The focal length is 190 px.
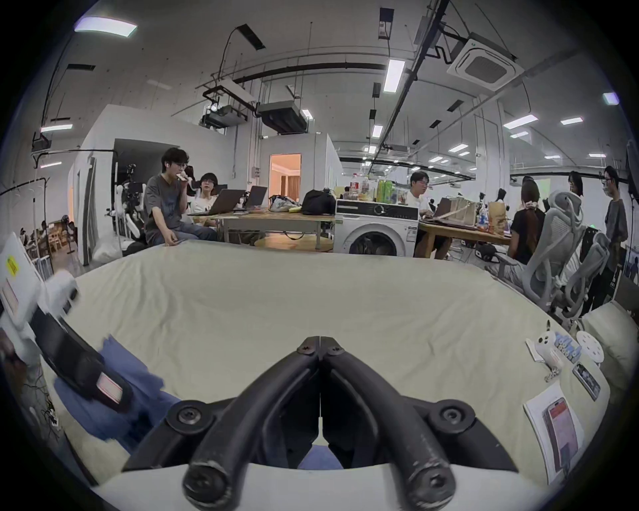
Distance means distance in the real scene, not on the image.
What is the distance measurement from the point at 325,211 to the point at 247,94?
14.375 feet

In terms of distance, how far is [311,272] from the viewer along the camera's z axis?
70.7 centimetres

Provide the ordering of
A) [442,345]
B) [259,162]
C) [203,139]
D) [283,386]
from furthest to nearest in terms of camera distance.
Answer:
1. [259,162]
2. [203,139]
3. [442,345]
4. [283,386]

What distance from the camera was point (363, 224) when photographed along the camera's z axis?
4.074 ft

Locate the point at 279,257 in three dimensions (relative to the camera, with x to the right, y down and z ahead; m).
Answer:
(-0.192, 0.007, 0.895)

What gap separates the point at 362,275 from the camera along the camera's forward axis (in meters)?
0.70

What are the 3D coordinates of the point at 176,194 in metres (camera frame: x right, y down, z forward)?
(-1.245, -0.534, 1.285)

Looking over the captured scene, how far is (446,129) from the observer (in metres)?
5.49

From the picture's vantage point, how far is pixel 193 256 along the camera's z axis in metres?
0.80

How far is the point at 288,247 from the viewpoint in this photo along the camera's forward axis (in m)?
1.54

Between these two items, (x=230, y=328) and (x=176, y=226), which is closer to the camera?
(x=230, y=328)

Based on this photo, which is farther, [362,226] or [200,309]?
[362,226]

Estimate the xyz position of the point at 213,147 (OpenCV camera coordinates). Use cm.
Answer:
(-319.5, -327.7, 454.6)

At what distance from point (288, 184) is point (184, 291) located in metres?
6.63

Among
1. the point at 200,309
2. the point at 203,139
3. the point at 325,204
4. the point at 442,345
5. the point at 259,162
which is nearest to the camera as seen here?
the point at 442,345

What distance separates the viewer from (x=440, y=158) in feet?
21.00

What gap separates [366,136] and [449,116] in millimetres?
3835

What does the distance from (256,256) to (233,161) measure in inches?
233.90

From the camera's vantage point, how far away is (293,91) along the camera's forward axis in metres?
5.18

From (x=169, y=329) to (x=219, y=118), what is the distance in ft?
20.36

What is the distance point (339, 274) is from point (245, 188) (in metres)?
5.86

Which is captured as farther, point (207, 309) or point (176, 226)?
point (176, 226)

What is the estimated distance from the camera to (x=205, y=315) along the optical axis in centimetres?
38.9
